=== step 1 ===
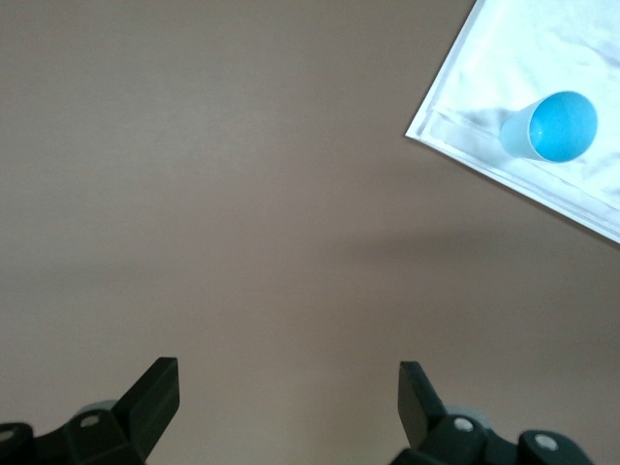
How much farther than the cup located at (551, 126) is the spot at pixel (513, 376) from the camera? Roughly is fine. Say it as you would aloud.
one hundred four millimetres

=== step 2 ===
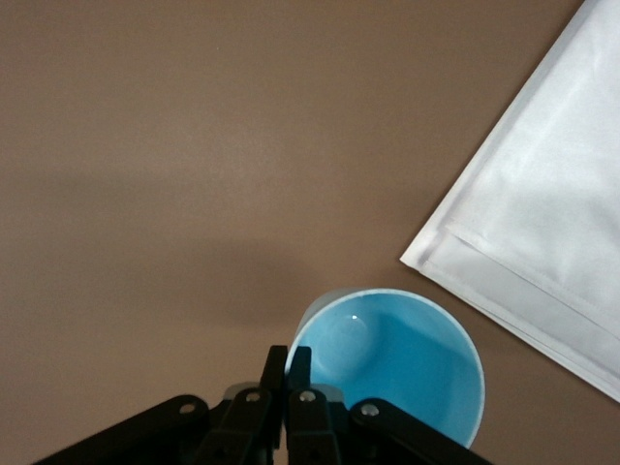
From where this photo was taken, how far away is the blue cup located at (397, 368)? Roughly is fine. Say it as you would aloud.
one hundred ninety-one millimetres

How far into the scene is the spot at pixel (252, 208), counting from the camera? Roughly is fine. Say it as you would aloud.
three hundred eighteen millimetres

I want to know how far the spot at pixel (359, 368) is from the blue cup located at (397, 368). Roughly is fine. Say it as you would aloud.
twenty-seven millimetres

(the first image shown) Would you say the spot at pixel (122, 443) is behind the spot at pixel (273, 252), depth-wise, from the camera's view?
no

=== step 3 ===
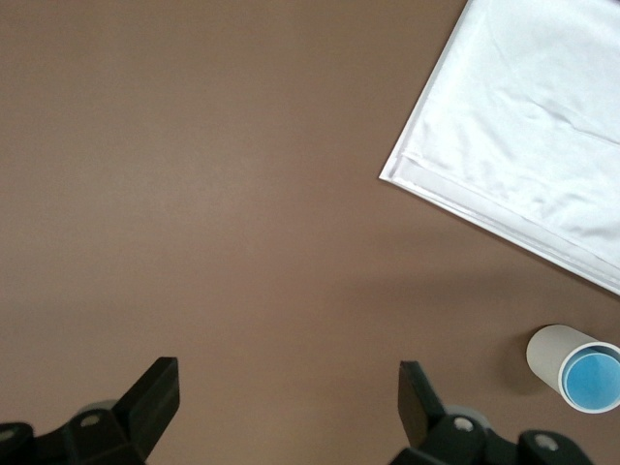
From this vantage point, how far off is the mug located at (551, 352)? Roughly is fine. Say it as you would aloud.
five hundred four millimetres

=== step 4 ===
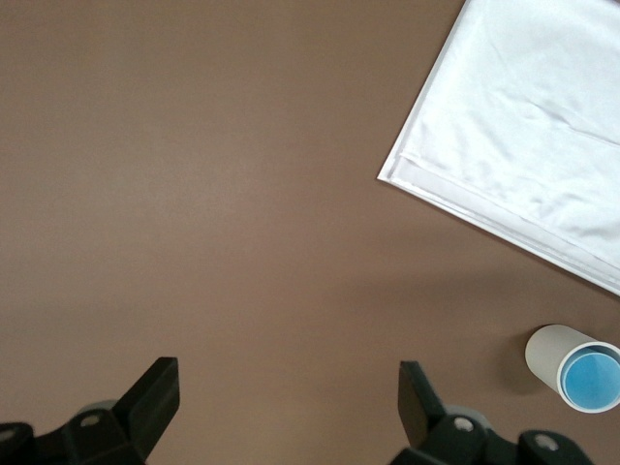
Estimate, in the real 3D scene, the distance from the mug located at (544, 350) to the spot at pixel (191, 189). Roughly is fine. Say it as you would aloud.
five hundred forty-eight millimetres

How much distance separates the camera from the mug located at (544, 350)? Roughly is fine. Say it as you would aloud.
five hundred sixteen millimetres

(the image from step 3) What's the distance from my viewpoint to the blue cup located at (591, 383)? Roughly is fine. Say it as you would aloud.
four hundred seventy-seven millimetres

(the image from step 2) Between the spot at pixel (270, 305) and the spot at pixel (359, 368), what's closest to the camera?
the spot at pixel (359, 368)

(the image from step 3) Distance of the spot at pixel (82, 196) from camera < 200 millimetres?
no

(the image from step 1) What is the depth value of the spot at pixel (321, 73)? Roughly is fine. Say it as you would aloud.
four hundred seventy-four millimetres

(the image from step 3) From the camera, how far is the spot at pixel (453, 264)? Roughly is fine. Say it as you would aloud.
five hundred forty-nine millimetres

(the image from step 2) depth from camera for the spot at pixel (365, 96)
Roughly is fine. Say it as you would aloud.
two hundred ninety-four millimetres

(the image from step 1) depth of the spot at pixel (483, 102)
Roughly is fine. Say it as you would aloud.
four hundred seventy-four millimetres

